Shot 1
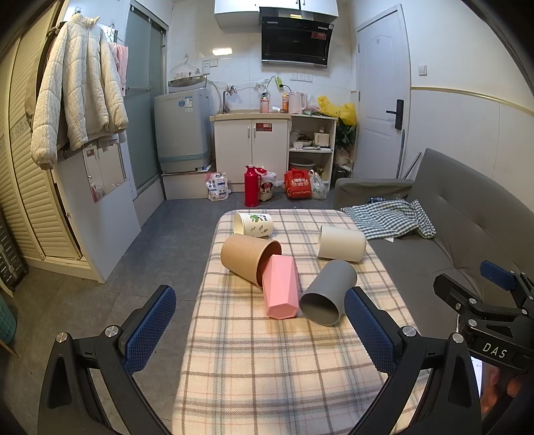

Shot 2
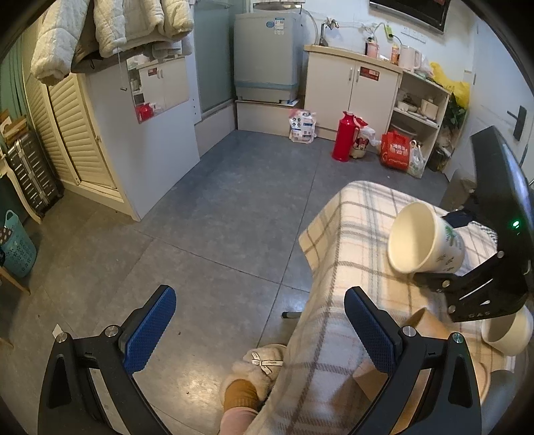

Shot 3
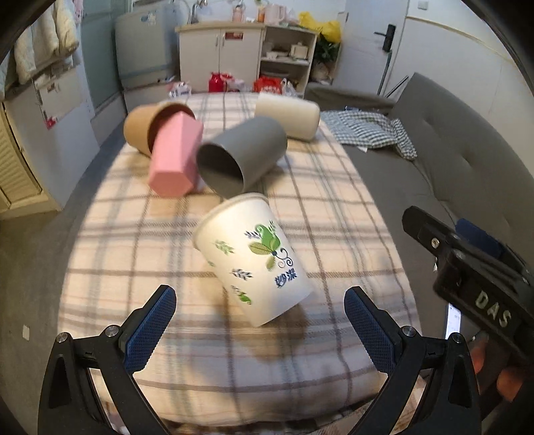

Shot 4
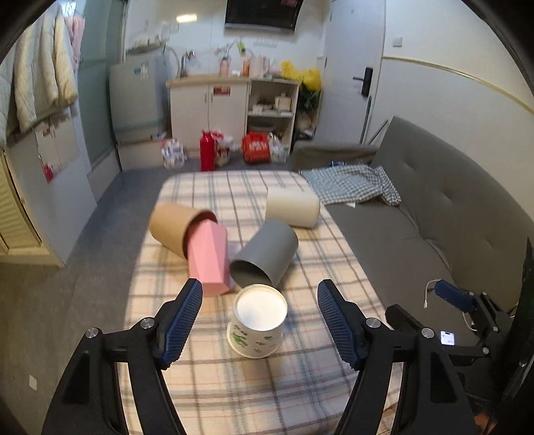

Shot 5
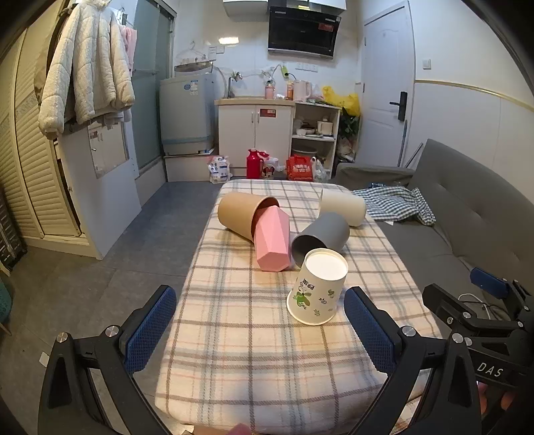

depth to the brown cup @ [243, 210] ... 340 millimeters
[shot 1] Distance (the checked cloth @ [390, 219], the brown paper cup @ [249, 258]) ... 903 millimeters
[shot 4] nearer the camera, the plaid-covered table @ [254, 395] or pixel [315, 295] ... the plaid-covered table @ [254, 395]
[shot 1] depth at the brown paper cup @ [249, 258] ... 334 millimeters
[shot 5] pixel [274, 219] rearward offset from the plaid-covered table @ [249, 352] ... 120 millimeters
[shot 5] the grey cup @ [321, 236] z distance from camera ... 288 millimeters
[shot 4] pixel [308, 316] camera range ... 269 millimeters
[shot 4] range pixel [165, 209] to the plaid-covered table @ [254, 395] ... 296 millimeters
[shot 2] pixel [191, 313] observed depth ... 654 millimeters
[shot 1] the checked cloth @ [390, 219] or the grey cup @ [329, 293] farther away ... the checked cloth
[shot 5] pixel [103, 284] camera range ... 841 millimeters
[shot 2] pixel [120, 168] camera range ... 731 millimeters
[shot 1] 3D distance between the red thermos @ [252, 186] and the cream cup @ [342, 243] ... 1405 millimeters
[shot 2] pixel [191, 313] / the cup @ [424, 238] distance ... 704 millimeters
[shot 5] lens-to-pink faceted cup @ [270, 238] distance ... 306 millimeters
